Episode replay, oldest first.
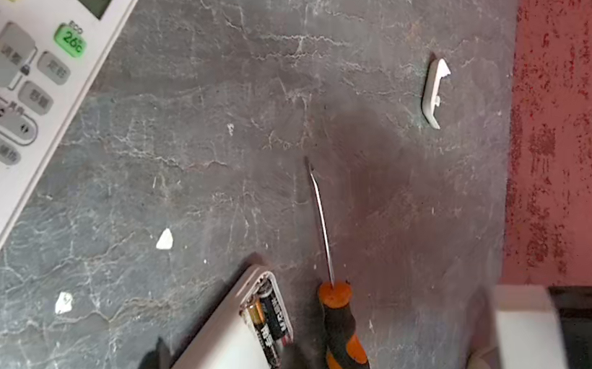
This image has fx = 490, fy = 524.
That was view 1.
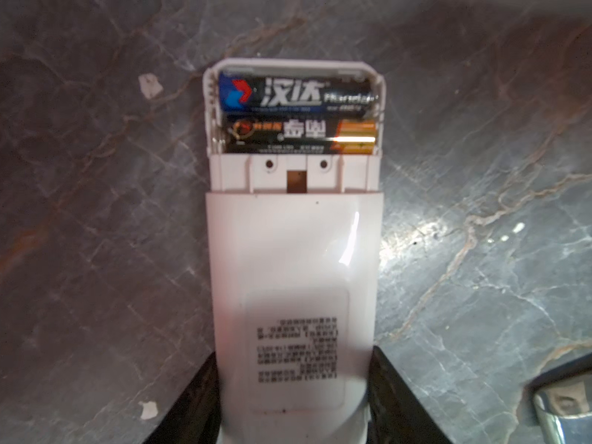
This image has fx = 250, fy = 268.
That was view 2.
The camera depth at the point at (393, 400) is 0.07 metres.
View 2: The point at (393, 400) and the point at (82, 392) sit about 0.12 metres from each other.
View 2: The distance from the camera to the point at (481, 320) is 0.10 metres.
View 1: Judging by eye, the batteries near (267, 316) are 0.25 metres from the camera.
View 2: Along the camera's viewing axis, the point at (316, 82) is 0.07 metres out.
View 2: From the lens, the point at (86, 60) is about 0.08 metres away.
